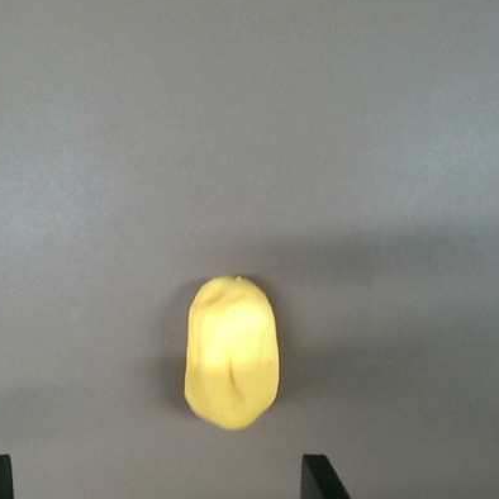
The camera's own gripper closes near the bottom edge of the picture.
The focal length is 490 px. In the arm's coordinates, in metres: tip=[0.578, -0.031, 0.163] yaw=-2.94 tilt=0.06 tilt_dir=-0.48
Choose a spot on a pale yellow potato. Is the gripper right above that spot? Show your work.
Pale yellow potato: pixel (231, 366)
Going straight down, the gripper lands at: (183, 395)
Gap right in the image ~ 0.029 m
Gap up in the image ~ 0.020 m
Image right, in the arm's axes = (cos(yaw), sin(yaw)) = (cos(-2.94), sin(-2.94)) = (-0.980, -0.200)
Image up, in the arm's axes = (-sin(yaw), cos(yaw)) = (0.200, -0.980)
Move = gap right * image right + gap up * image up = 0.029 * (-0.980, -0.200) + 0.020 * (0.200, -0.980) = (-0.024, -0.025) m
Target = tip + move = (0.578, -0.031) + (-0.024, -0.025) = (0.554, -0.056) m
Length of the move = sqrt((-0.024)**2 + (-0.025)**2) = 0.035 m
Lined up (within 0.02 m)? 0.035 >= 0.02, so no
